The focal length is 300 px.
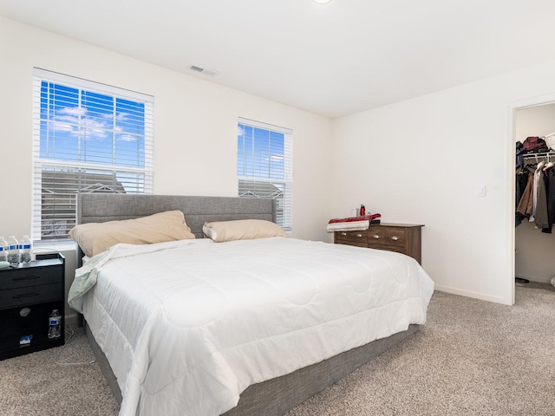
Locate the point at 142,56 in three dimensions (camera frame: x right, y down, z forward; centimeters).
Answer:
(-133, -149, 295)

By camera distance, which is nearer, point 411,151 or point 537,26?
point 537,26

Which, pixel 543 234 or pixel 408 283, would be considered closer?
pixel 408 283

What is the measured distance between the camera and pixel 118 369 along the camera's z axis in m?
1.35

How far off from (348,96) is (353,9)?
181cm

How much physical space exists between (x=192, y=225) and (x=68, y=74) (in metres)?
1.76

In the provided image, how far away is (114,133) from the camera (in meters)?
2.95

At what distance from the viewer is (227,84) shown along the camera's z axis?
11.8 ft

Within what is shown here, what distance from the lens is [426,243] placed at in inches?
153

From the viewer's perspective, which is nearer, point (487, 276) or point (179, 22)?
point (179, 22)

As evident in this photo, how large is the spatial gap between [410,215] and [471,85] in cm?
168

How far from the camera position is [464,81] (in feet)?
11.4

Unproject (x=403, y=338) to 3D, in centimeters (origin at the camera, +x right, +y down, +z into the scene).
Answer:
(93, 96, 222)

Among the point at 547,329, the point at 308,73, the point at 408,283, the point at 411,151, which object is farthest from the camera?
the point at 411,151

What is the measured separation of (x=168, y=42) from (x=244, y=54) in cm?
69

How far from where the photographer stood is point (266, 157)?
4223 millimetres

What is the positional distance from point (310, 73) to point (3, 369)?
3.51 meters

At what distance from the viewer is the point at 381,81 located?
348 centimetres

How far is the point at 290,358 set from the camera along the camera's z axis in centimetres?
135

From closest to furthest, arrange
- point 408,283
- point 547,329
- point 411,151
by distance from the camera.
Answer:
point 408,283
point 547,329
point 411,151

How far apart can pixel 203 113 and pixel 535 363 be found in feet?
12.0

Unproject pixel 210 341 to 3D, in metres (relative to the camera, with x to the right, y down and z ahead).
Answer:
(-0.24, 0.48, 1.09)

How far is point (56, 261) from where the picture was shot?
7.31ft
